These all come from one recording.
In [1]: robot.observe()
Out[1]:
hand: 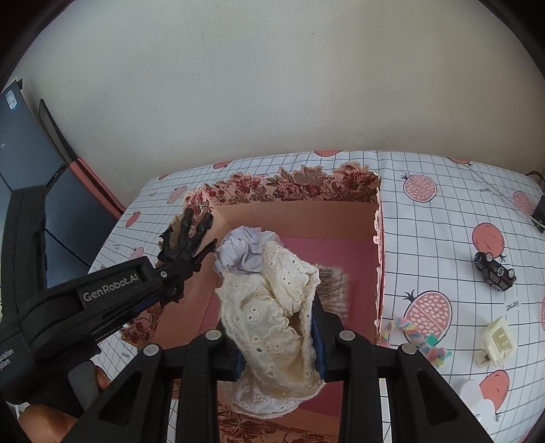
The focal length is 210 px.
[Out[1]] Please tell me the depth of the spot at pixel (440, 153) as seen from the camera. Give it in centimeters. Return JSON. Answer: {"answer_cm": 34.4}
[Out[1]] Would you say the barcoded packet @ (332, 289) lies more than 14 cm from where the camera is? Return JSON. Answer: {"answer": true}
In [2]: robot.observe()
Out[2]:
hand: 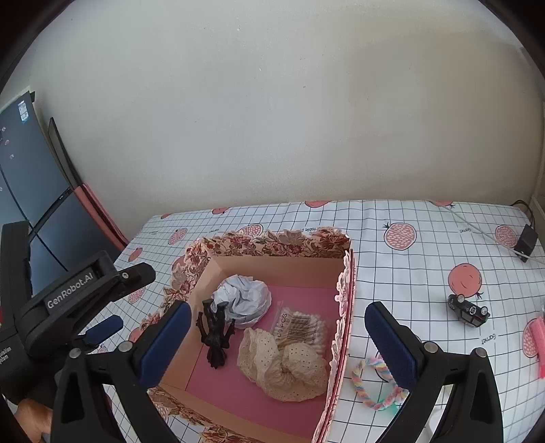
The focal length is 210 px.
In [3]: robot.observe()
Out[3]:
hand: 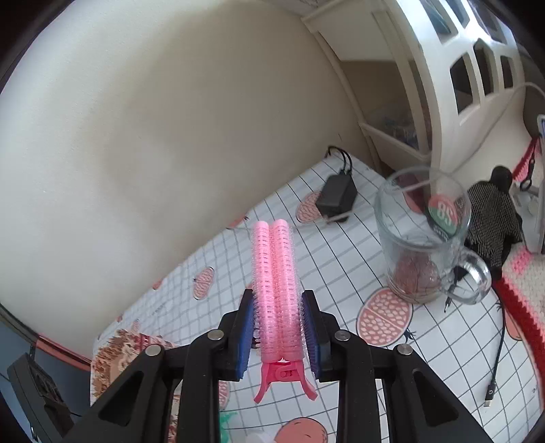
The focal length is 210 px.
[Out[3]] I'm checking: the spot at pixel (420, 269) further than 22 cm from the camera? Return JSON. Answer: {"answer": false}
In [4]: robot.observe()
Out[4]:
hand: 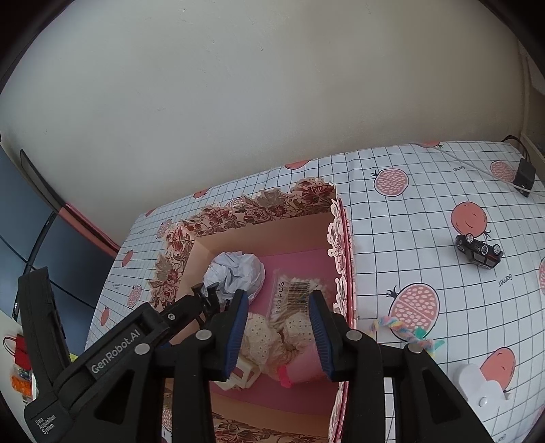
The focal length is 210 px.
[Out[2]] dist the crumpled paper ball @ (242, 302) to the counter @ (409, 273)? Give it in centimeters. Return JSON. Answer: {"answer_cm": 25.8}
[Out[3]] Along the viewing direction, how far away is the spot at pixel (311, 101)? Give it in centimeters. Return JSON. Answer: {"answer_cm": 36.7}
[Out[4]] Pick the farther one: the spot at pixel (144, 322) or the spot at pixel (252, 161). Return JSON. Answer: {"answer": "spot at pixel (252, 161)"}
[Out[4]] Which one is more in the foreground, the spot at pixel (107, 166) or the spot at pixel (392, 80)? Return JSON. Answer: {"answer": "spot at pixel (392, 80)"}
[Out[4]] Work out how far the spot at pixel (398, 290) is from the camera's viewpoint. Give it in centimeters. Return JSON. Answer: {"answer_cm": 21.2}
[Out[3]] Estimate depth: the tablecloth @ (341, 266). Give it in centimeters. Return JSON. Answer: {"answer_cm": 26.1}
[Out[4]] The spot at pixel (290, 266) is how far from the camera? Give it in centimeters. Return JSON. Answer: {"answer_cm": 29.1}
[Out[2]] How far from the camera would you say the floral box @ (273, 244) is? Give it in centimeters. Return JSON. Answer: {"answer_cm": 27.3}
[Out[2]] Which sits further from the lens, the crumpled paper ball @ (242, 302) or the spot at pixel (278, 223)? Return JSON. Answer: {"answer": "spot at pixel (278, 223)"}
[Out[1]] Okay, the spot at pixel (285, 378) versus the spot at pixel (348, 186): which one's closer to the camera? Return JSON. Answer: {"answer": "spot at pixel (285, 378)"}
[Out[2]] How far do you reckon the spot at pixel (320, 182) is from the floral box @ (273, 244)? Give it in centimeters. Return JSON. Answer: {"answer_cm": 30.2}
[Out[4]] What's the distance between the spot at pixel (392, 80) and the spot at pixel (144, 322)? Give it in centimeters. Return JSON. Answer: {"answer_cm": 50.3}
